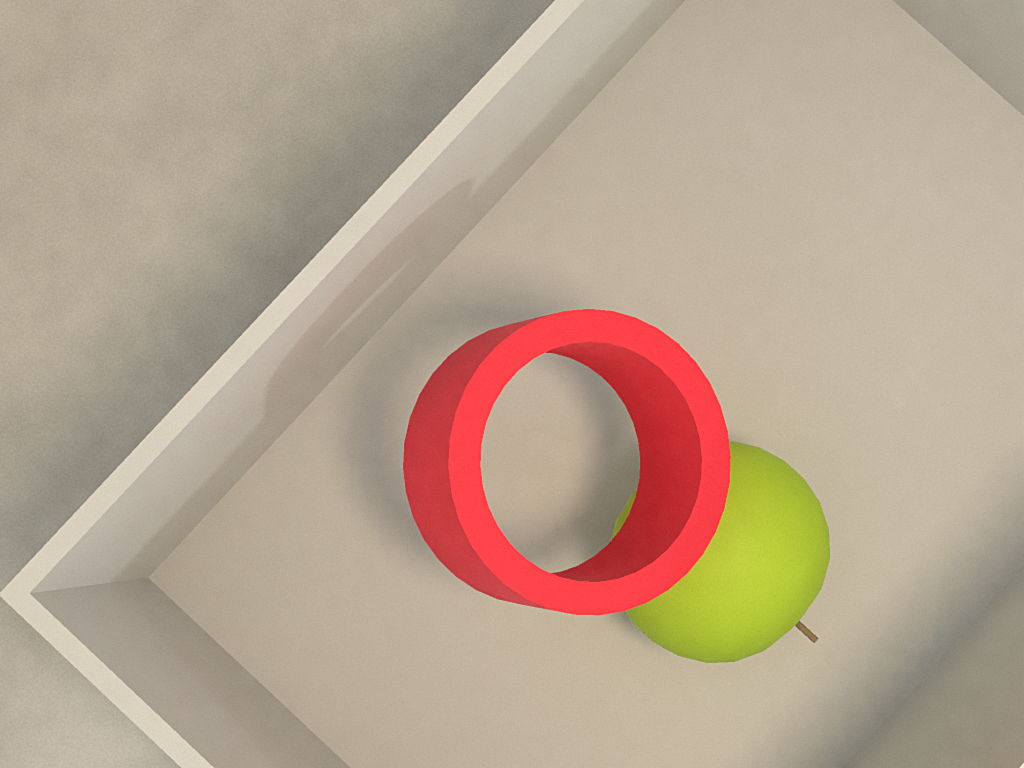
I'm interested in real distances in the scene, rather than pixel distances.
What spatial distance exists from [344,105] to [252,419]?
0.515 feet

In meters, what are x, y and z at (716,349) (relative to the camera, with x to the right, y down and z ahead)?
(0.080, -0.014, 0.688)

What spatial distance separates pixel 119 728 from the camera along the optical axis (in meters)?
0.679

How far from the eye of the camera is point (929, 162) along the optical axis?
694 millimetres

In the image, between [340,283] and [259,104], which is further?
[259,104]

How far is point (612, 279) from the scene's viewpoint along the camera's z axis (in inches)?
27.17

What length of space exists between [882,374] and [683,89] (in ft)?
0.451

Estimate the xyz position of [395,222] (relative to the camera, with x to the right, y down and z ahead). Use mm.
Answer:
(-36, -51, 549)

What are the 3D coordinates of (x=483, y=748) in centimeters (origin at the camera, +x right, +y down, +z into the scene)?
(-1.1, 14.0, 67.5)

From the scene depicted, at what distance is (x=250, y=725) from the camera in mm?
598

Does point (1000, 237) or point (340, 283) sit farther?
point (1000, 237)

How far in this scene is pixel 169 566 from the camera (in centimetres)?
68.1

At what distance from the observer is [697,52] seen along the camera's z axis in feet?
2.288

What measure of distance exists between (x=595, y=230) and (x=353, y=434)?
0.409 ft

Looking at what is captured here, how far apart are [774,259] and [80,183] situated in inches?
10.90

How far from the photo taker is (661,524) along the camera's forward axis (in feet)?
1.903

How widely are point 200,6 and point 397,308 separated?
0.147m

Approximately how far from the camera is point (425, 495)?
56.2 cm

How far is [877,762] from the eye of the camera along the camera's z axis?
640mm

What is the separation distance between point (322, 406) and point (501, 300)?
0.268ft
